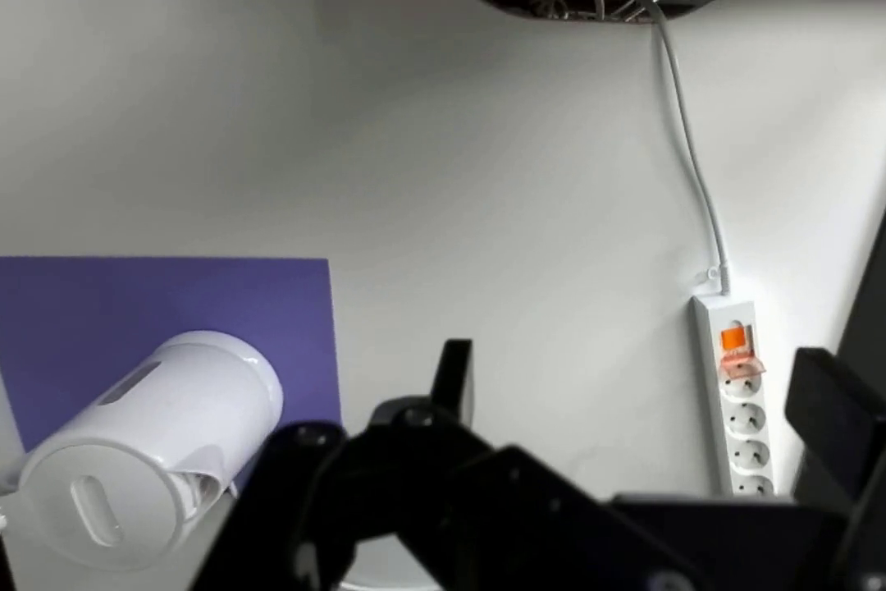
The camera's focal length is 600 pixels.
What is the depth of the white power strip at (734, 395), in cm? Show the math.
Actual size ≈ 5.5 cm
Edges: (708, 399), (763, 391)
Size in pixels = √((763 − 708)² + (399 − 391)²) = 56 px
Distance from the camera = focal length × actual size / size in pixels = 600 × 5.5 / 56 = 58.9 cm
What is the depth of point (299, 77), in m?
0.521
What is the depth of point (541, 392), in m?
0.633
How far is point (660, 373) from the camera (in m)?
0.631
